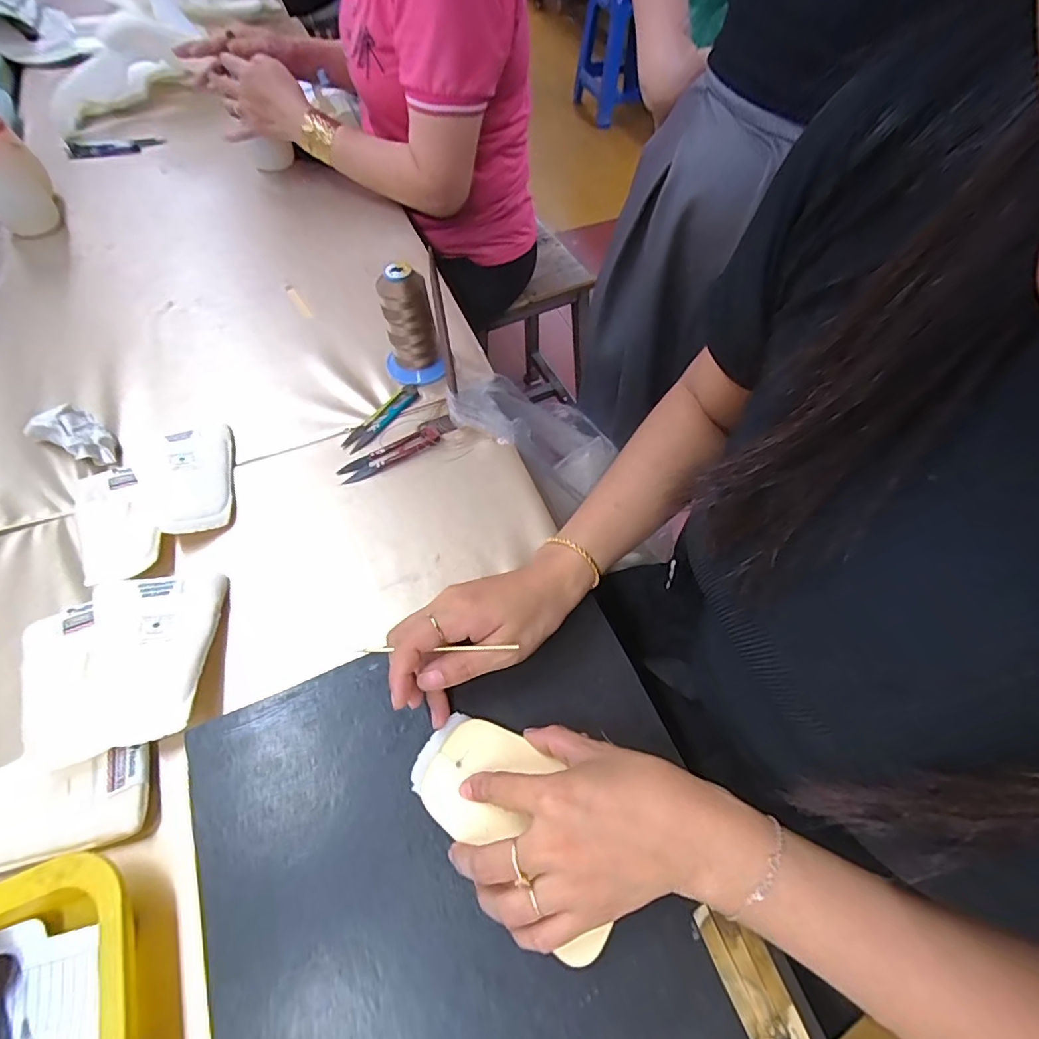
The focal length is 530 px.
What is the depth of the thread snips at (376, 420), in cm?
54.2
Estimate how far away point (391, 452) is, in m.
0.51
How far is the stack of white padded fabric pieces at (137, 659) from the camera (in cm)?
39.6
